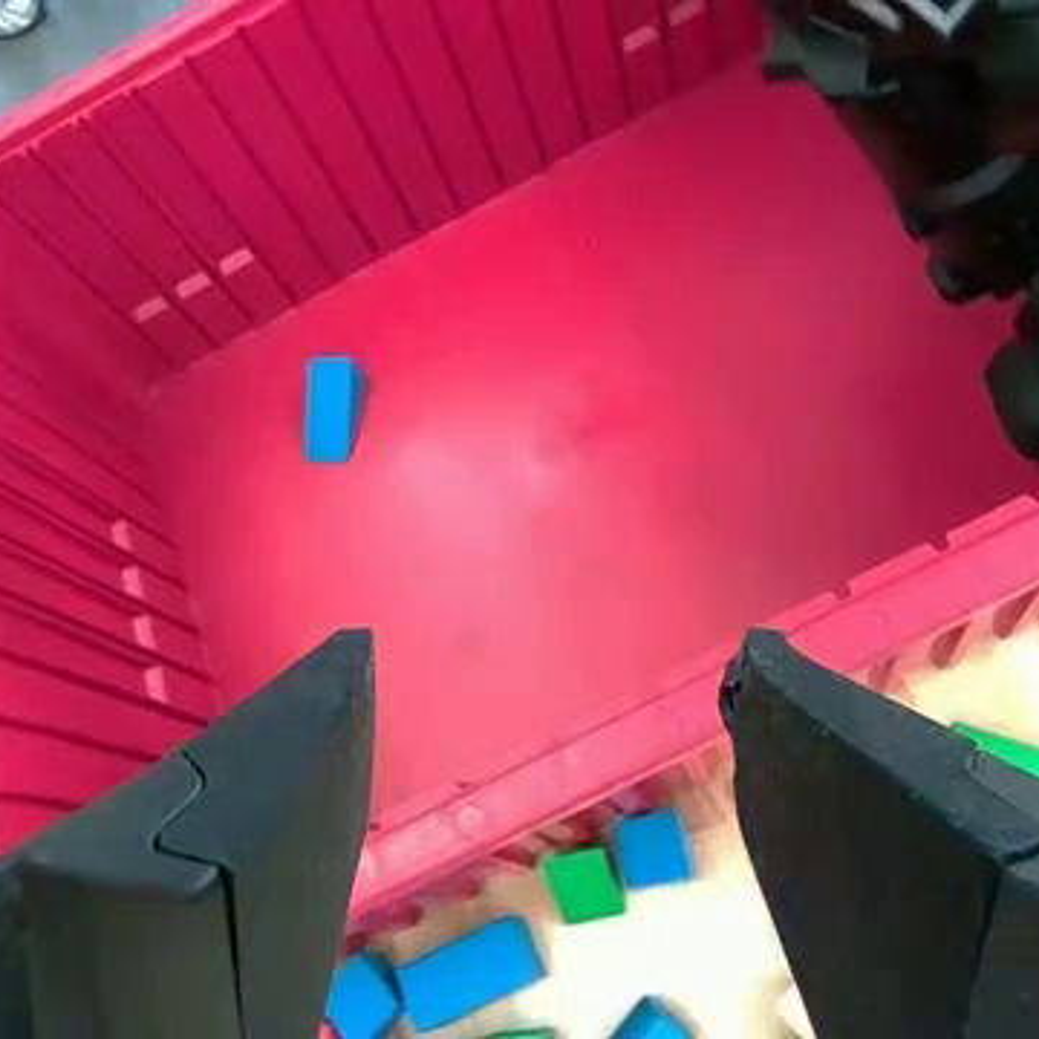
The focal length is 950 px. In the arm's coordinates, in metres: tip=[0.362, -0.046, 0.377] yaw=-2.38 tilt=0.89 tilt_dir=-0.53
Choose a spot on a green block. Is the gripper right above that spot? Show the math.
Green block: at (578, 870)
Where the gripper would land: (766, 925)
Error right in the image ≈ -0.081 m
Error up in the image ≈ 0.024 m
Image right, in the arm's axes = (cos(yaw), sin(yaw)) = (cos(-2.38), sin(-2.38)) = (-0.724, -0.690)
Image up, in the arm's axes = (-sin(yaw), cos(yaw)) = (0.690, -0.724)
Move = error right × image right + error up × image up = -0.081 × (-0.724, -0.690) + 0.024 × (0.690, -0.724) = (0.075, 0.039) m
Target = tip + move = (0.362, -0.046) + (0.075, 0.039) = (0.437, -0.007) m
Length of the move = √(0.075² + 0.039²) = 0.085 m
Lined up (within 0.02 m)? 0.085 ≥ 0.02, so no
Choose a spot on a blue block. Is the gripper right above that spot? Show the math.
Blue block: at (647, 835)
Where the gripper would land: (766, 925)
Error right in the image ≈ -0.047 m
Error up in the image ≈ 0.038 m
Image right, in the arm's axes = (cos(yaw), sin(yaw)) = (cos(-2.38), sin(-2.38)) = (-0.724, -0.690)
Image up, in the arm's axes = (-sin(yaw), cos(yaw)) = (0.690, -0.724)
Move = error right × image right + error up × image up = -0.047 × (-0.724, -0.690) + 0.038 × (0.690, -0.724) = (0.060, 0.005) m
Target = tip + move = (0.362, -0.046) + (0.060, 0.005) = (0.422, -0.041) m
Length of the move = √(0.060² + 0.005²) = 0.060 m
Lined up (within 0.02 m)? 0.060 ≥ 0.02, so no
